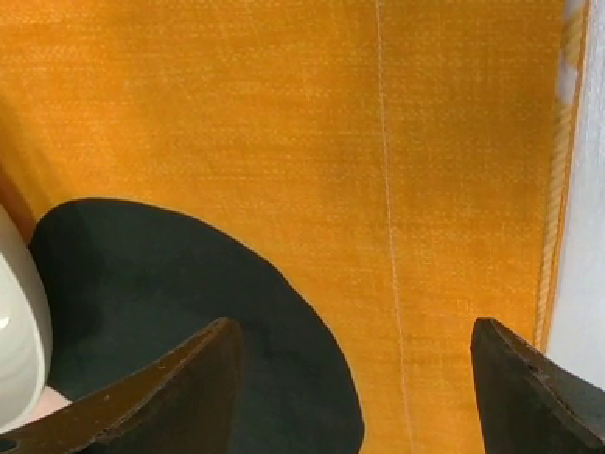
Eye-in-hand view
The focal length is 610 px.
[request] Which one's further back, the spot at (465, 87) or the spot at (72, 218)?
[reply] The spot at (72, 218), I'd say.
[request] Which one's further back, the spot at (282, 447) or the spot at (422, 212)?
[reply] The spot at (282, 447), I'd say.
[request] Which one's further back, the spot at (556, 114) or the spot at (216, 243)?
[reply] The spot at (216, 243), I'd say.
